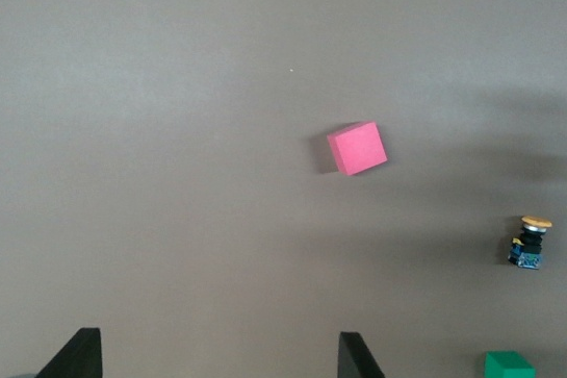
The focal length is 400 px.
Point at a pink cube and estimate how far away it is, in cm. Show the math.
Position in the image: (357, 146)
Edges: (334, 156), (379, 140)
Apparent span = √((379 - 334)² + (156 - 140)²) = 48 px
Physical span ≈ 6.6 cm
Distance from the camera = focal length × physical span / apparent span = 400 × 6.6 / 48 = 55.0 cm
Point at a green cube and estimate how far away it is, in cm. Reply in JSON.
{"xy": [509, 372], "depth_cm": 63.9}
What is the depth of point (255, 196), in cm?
63.9
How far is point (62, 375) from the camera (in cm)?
11.8
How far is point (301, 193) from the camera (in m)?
0.637
